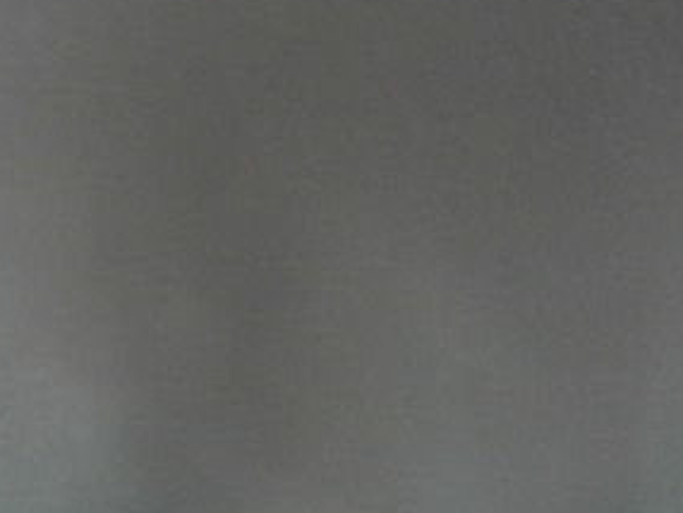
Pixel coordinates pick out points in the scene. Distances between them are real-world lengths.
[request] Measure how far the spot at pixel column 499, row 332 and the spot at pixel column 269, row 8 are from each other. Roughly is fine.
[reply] Approximately 4 centimeters.
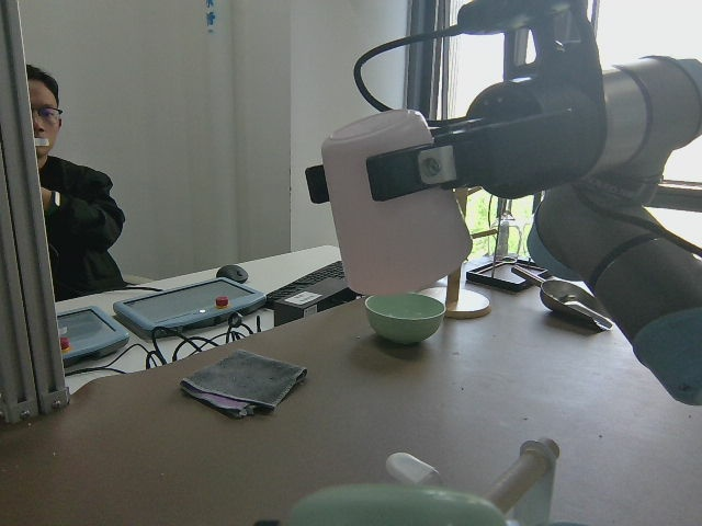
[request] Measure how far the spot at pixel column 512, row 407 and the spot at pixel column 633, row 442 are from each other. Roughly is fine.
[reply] Approximately 14 centimeters.
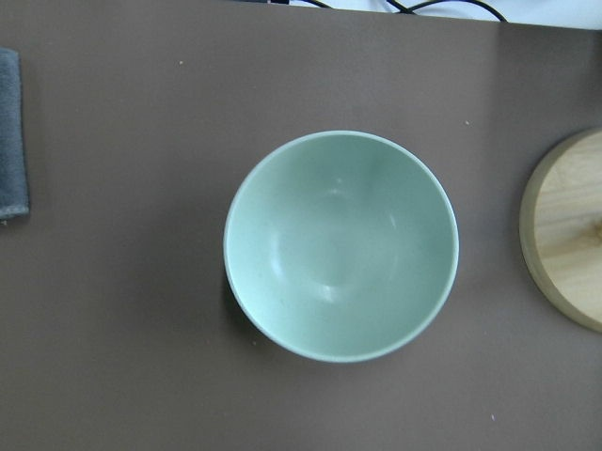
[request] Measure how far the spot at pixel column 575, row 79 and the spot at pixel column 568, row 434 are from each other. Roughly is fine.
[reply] Approximately 25 centimeters.
